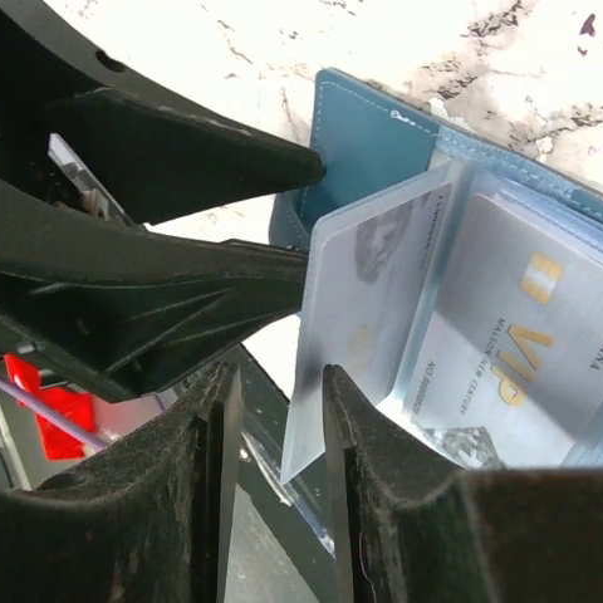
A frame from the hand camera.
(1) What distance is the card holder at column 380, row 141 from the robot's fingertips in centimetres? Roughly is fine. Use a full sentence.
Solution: The card holder at column 380, row 141 is located 8cm from the end effector's fingertips.
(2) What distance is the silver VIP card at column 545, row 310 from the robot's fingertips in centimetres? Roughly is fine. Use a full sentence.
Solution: The silver VIP card at column 545, row 310 is located 7cm from the end effector's fingertips.
